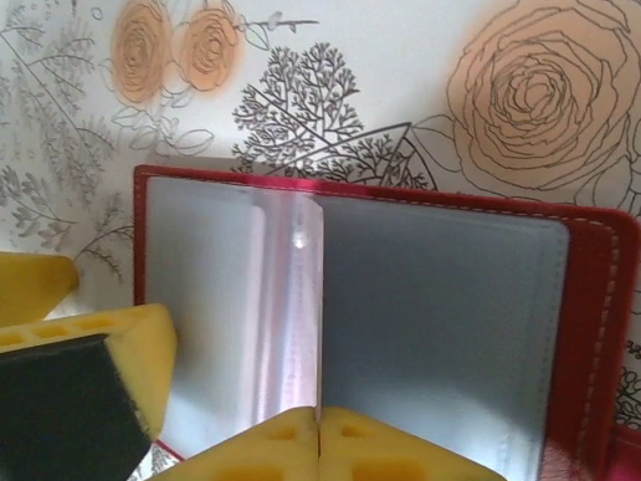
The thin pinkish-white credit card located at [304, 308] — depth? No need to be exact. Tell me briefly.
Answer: From the lens, the thin pinkish-white credit card located at [304, 308] is about 13 centimetres away.
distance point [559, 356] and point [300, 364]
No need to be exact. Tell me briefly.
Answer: The real-world distance between point [559, 356] and point [300, 364] is approximately 7 centimetres.
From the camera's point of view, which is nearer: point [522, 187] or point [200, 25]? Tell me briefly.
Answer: Comparing point [522, 187] and point [200, 25], the smaller distance from the camera belongs to point [522, 187].
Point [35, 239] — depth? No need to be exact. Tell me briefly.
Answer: From where the picture was taken, point [35, 239] is about 25 centimetres away.
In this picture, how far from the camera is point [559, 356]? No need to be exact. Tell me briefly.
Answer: The camera is separated from point [559, 356] by 9 centimetres.
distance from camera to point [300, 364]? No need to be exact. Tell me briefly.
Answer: Point [300, 364] has a depth from the camera of 13 centimetres.
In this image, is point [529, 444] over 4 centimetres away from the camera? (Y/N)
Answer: Y.
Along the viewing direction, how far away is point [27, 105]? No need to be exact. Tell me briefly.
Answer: Measured from the camera, point [27, 105] is 25 centimetres away.
